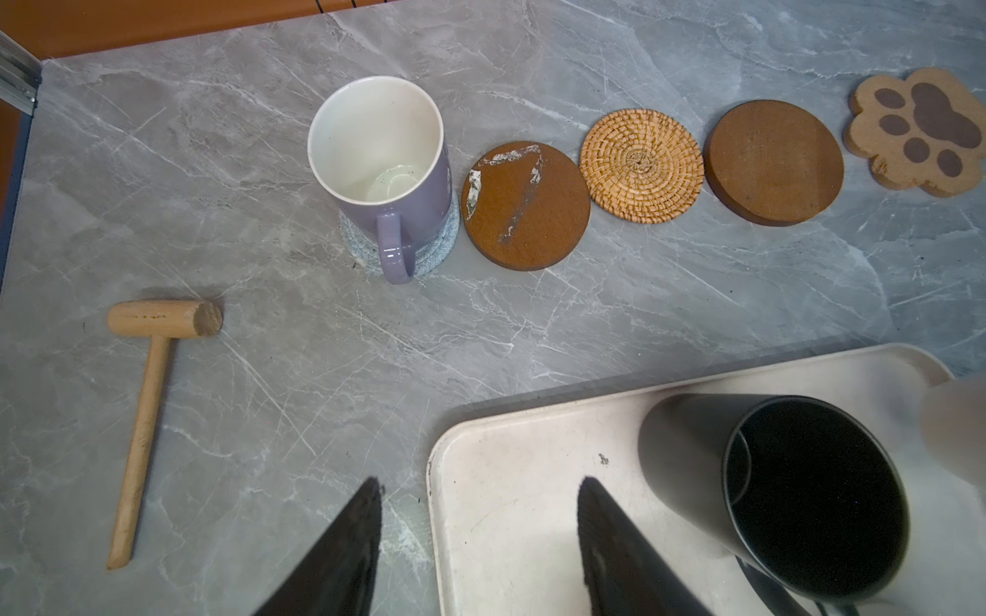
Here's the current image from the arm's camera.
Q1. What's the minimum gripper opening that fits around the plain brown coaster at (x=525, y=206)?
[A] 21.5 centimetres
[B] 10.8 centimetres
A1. [B]

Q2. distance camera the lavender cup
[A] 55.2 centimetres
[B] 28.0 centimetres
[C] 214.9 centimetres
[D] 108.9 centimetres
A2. [B]

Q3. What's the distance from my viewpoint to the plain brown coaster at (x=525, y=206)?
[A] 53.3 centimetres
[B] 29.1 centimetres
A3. [B]

